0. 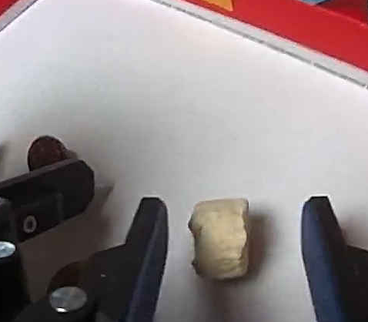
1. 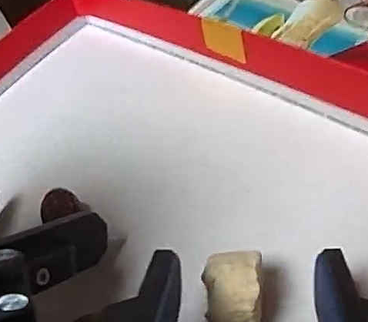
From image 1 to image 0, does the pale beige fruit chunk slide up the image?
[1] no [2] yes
[2]
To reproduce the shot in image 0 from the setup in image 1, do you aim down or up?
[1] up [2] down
[2]
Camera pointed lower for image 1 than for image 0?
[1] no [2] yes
[1]
